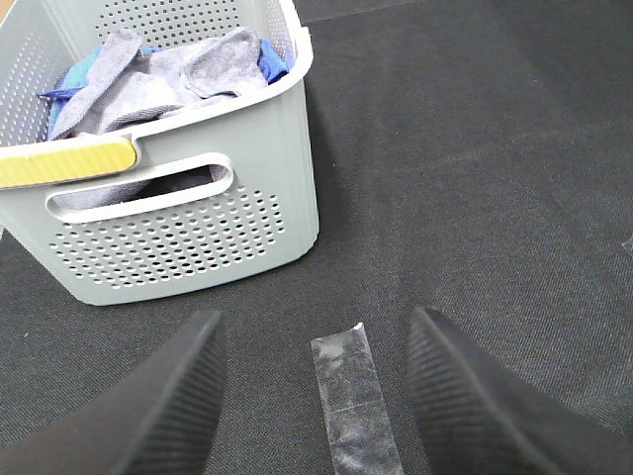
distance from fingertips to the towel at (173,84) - 44.9 centimetres
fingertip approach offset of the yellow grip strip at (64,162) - 17.1 centimetres
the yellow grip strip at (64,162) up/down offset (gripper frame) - up: 0.2 centimetres
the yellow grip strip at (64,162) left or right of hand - left
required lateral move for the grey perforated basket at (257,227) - left
